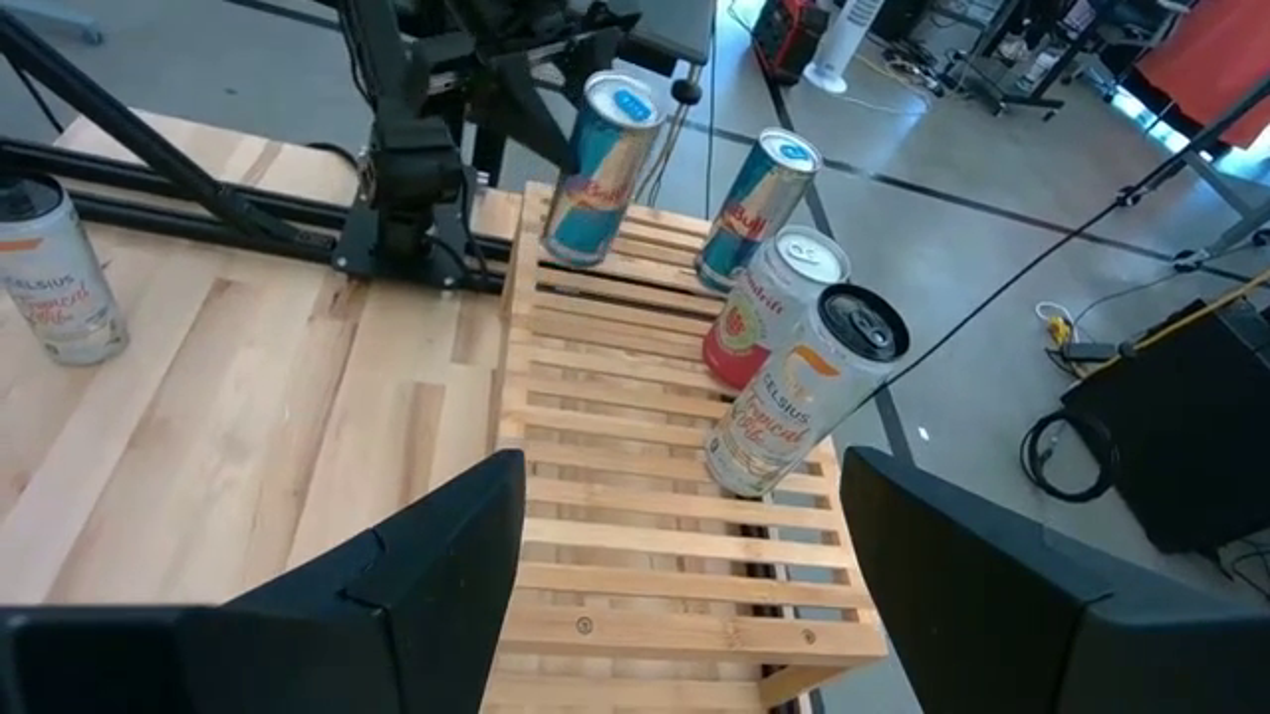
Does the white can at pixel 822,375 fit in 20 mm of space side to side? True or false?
false
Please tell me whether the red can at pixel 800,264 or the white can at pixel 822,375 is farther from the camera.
red can
